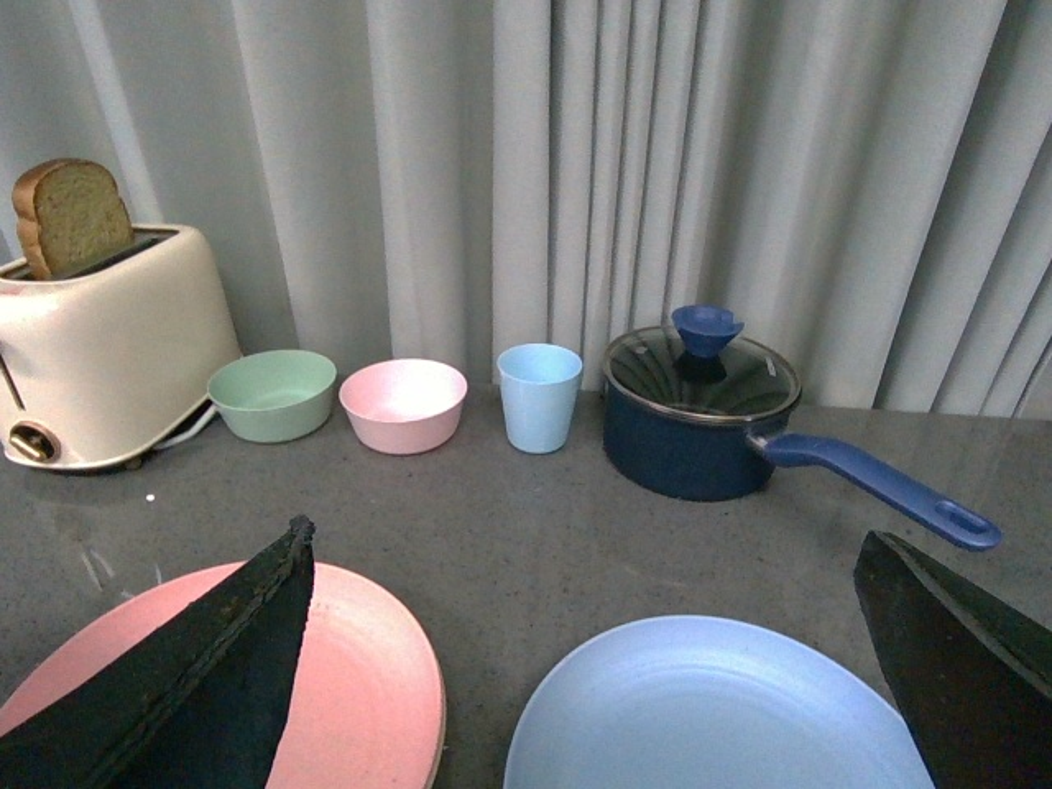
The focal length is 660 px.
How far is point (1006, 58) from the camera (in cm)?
50.7
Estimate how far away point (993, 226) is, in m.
0.556
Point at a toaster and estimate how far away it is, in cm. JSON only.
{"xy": [110, 349], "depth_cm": 51.9}
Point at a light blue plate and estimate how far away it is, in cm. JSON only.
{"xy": [669, 702], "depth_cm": 37.5}
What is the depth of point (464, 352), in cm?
69.9
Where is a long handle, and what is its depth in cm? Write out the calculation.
Pixel: (914, 500)
Endpoints: (775, 437), (1000, 538)
Size in pixels = √((1000 − 775)² + (538 − 437)²) = 247 px
Actual size ≈ 16.0 cm
Distance from the camera = focal length × actual size ÷ size in pixels = 660 × 16.0 ÷ 247 = 42.8 cm
